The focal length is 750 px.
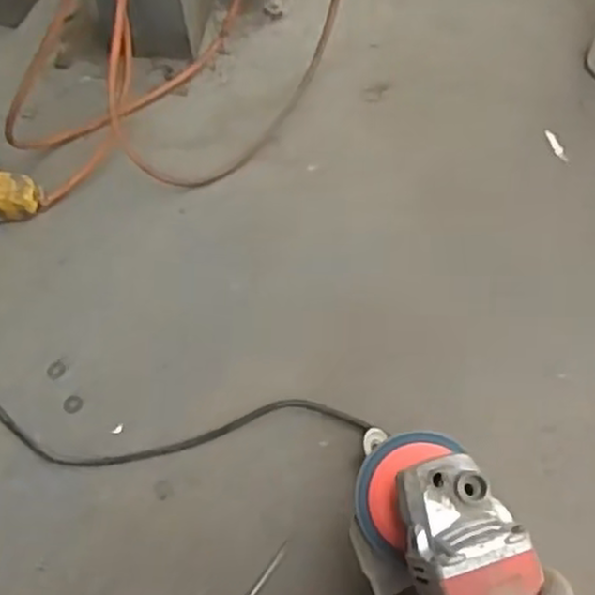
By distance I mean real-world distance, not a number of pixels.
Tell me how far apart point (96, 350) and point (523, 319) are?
0.420 meters

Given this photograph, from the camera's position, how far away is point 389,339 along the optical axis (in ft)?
2.367

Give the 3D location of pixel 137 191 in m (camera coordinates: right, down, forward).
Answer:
(-0.168, -0.107, 0.803)

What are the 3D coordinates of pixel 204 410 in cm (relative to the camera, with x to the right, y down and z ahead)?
(-8.7, 10.6, 68.5)

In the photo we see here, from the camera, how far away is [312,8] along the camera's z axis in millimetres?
938

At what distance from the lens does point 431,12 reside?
930 millimetres

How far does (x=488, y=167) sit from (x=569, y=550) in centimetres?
40.1

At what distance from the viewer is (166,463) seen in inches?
25.96

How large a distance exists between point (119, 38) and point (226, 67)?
0.175 m

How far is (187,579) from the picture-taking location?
60.6cm

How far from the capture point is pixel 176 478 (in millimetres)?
653

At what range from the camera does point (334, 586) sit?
58.8 cm

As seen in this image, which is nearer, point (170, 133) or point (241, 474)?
point (241, 474)

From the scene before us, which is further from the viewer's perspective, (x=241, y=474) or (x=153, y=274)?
(x=153, y=274)

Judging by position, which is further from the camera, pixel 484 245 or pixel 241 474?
pixel 484 245

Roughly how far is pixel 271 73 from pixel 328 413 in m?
0.412

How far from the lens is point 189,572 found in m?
0.610

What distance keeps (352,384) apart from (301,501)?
12.2 cm

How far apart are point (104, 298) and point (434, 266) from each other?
0.331 m

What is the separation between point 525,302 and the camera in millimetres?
758

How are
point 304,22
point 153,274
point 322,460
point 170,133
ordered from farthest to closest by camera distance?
1. point 304,22
2. point 170,133
3. point 153,274
4. point 322,460

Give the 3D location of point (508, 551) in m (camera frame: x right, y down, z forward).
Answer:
(0.120, 0.145, 0.414)

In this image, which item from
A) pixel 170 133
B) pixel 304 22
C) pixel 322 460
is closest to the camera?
pixel 322 460
